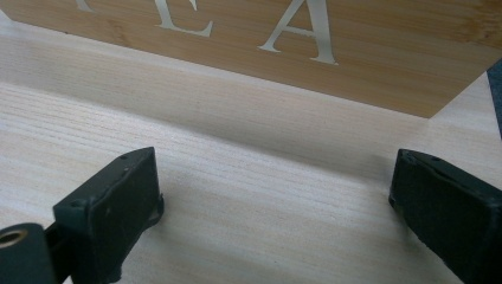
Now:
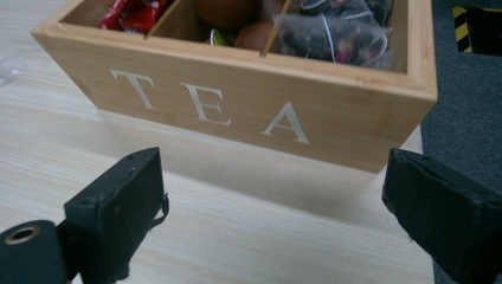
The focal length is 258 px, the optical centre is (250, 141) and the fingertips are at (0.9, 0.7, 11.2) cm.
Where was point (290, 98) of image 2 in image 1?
out of view
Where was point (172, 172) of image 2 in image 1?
[119, 109]
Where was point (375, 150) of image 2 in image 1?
[443, 74]
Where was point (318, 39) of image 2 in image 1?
out of view
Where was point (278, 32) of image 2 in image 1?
out of view
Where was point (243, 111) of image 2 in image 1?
[233, 6]
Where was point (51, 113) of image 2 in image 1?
out of view
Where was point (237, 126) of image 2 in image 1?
[221, 36]
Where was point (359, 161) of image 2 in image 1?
[407, 96]
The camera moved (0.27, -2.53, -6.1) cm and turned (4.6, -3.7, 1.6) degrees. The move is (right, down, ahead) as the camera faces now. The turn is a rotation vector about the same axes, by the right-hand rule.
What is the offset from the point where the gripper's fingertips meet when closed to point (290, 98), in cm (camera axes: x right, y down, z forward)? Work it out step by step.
Match in image 1: out of view, so can't triangulate
Estimated depth: about 13.7 cm
Right of the camera = (x - centre x) * depth / focal length = (290 - 250) * 13.7 / 258 = 2.1 cm
Down from the camera = (y - centre y) * depth / focal length = (98 - 141) * 13.7 / 258 = -2.3 cm
Offset = (right, down, depth) - fingertips = (2.1, -2.3, 13.7) - (0.9, 0.7, 11.2) = (1.2, -3.0, 2.5) cm
Is that point where the fingertips would close? no
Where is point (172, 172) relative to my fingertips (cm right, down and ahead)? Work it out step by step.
Match in image 1: (119, 109)
Lens distortion: small
Without the rotation = (119, 109) rotated by (-4.6, 3.7, -1.6) degrees = (140, 134)
Shift in y = 134 - 172 = -38 px
Pixels from centre = 134 - 141 = -7 px
Depth = (focal length * move down - pixels from centre * move ahead) / shift = (258 * (-2.53) - (-7) * (-6.1)) / (-38) = (-652.74 - 42.7) / (-38) = -695.44 / (-38) = 18.3 cm
Right of the camera = (x - centre x) * depth / focal length = (172 - 250) * 18.3 / 258 = -5.5 cm
Down from the camera = (y - centre y) * depth / focal length = (172 - 141) * 18.3 / 258 = 2.2 cm
Offset = (right, down, depth) - fingertips = (-5.5, 2.2, 18.3) - (0.9, 0.7, 11.2) = (-6.4, 1.5, 7.1) cm
Is that point where the fingertips would close? no
